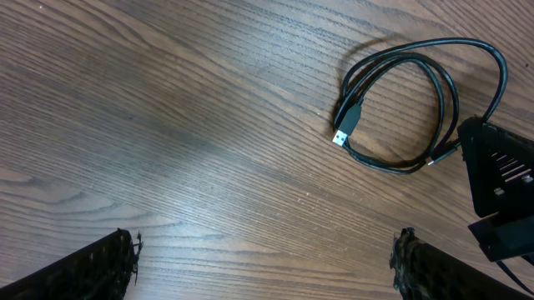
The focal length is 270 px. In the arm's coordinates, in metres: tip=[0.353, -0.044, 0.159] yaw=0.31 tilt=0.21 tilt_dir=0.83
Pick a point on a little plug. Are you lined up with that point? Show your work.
Little plug: pixel (350, 122)
Going straight down, the gripper lands at: (234, 124)
Offset right in the image ≈ 0.106 m
Offset up in the image ≈ 0.003 m
Image right, in the arm's axes = (cos(yaw), sin(yaw)) = (cos(0.31), sin(0.31)) = (0.952, 0.305)
Image up, in the arm's axes = (-sin(yaw), cos(yaw)) = (-0.305, 0.952)
Move = offset right × image right + offset up × image up = 0.106 × (0.952, 0.305) + 0.003 × (-0.305, 0.952) = (0.100, 0.035) m
Target = tip + move = (0.353, -0.044) + (0.100, 0.035) = (0.453, -0.009) m
Distance to move = √(0.100² + 0.035²) = 0.106 m
Lined up (within 0.02 m)? 0.106 ≥ 0.02, so no
